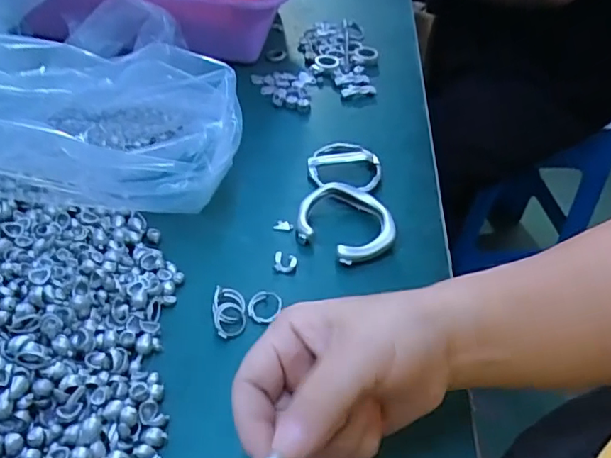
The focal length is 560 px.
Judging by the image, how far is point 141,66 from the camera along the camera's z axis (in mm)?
422

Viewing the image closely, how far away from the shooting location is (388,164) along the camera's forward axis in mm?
463

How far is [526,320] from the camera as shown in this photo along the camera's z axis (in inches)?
11.31

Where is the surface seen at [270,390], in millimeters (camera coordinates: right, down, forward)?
(-16, 72, 249)

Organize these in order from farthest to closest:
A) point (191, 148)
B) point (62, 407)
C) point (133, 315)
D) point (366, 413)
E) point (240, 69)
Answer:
point (240, 69) → point (191, 148) → point (133, 315) → point (62, 407) → point (366, 413)

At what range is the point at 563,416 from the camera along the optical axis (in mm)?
355

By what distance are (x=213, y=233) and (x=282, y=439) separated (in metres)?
0.21

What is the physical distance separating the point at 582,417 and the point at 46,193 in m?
0.37

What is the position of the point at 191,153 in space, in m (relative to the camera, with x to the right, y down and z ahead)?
(-0.077, -0.051, 0.374)

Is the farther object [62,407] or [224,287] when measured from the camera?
[224,287]

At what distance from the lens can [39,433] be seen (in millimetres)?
268

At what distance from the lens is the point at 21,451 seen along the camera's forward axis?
10.36 inches

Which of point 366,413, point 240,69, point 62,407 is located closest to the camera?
point 366,413

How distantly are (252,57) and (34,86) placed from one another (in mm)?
233

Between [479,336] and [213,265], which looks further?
[213,265]

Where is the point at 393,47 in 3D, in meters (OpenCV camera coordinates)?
(0.096, -0.200, 0.616)

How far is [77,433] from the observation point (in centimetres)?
27.6

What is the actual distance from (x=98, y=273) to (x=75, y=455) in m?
0.11

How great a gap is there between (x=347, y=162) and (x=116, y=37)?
242 mm

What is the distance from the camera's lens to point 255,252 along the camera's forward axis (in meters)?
0.40

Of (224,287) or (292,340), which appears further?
(224,287)

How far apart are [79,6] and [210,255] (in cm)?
30.5

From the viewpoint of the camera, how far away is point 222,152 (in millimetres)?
406
